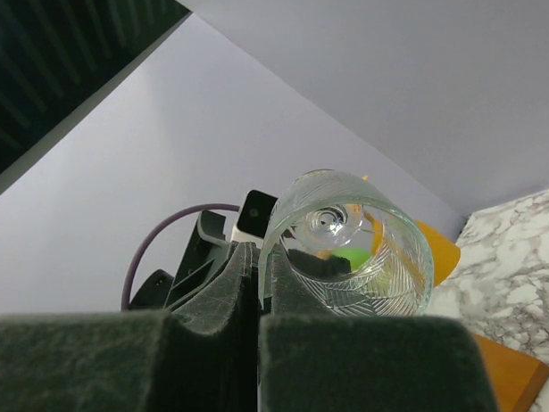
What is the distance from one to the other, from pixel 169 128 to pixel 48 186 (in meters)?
0.30

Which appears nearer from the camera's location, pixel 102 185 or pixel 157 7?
pixel 102 185

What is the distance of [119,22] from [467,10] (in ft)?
9.07

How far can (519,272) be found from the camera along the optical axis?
0.62 metres

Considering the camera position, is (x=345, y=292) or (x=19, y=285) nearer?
(x=345, y=292)

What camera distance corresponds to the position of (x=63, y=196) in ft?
2.59

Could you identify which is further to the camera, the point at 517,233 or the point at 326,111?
the point at 326,111

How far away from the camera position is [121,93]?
87.2 cm

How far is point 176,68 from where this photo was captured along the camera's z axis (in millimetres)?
915

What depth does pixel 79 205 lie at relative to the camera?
79.0cm

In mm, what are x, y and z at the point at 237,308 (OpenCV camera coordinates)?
(-8, 24, 81)

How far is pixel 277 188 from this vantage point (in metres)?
0.89

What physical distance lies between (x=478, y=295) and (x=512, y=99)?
1.211 feet

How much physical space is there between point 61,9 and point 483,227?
2.69 meters

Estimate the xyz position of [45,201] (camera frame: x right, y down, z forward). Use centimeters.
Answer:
(-51.3, -1.1, 77.9)

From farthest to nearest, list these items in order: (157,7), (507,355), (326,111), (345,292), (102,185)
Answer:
(157,7) → (326,111) → (102,185) → (507,355) → (345,292)

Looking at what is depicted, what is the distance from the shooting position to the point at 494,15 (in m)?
0.52

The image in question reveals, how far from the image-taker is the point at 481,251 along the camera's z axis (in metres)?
0.76

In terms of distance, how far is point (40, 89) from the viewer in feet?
7.91

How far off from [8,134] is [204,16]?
2.19m

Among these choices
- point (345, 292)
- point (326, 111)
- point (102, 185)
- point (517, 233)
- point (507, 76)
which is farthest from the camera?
point (326, 111)

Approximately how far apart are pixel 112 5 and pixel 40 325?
3.08m

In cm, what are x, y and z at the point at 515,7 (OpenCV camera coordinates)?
(34.6, -28.5, 49.5)
